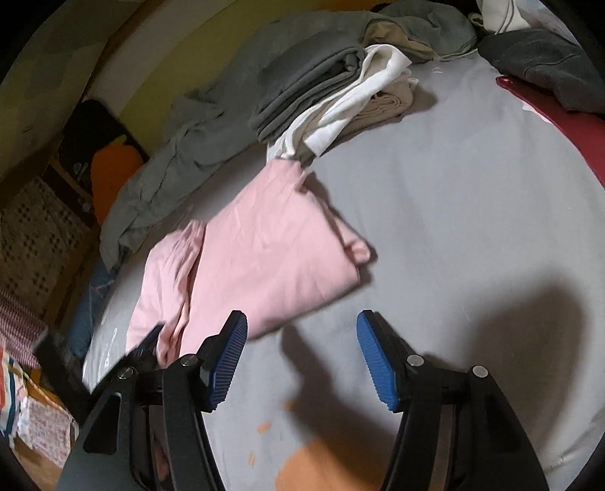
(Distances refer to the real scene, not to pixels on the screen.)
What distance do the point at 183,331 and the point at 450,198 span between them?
24.8 cm

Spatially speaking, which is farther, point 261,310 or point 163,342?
point 163,342

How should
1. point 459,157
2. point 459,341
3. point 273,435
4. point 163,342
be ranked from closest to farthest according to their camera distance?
point 459,341 < point 273,435 < point 459,157 < point 163,342

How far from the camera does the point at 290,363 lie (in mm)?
128

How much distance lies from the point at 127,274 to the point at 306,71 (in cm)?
72.2

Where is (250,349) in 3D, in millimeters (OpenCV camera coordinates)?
(-36, 66, 150)

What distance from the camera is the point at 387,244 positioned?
0.132 meters

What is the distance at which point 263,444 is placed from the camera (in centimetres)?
10.3

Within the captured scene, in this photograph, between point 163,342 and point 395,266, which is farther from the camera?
point 163,342

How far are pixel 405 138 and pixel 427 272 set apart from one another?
13.3 centimetres

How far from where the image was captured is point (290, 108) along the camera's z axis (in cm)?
22.0

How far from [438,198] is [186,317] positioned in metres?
0.236

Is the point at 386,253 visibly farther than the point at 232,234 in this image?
No

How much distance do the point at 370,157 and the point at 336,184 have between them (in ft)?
0.133

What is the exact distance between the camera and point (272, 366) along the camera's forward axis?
133 millimetres

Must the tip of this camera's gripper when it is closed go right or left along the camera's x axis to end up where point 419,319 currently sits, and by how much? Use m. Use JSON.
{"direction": "right", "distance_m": 0.055}

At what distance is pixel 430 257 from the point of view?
0.111m

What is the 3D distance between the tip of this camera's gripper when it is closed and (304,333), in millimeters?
11

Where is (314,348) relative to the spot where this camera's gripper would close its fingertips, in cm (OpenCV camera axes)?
(0.6, 1.6, -0.4)

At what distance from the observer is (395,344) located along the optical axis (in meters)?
0.081

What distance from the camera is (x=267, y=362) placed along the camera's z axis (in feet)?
0.450

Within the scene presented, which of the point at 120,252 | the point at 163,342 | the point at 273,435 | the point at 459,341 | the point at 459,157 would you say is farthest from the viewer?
the point at 120,252

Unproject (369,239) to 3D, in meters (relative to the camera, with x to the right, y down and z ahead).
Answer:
(0.042, -0.010, 0.142)

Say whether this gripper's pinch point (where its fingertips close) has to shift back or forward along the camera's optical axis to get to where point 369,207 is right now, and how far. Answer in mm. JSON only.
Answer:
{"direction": "forward", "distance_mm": 27}

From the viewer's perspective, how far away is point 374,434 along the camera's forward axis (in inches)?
3.14

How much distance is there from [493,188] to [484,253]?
0.046 meters

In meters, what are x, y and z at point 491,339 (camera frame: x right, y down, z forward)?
(0.082, 0.037, 0.071)
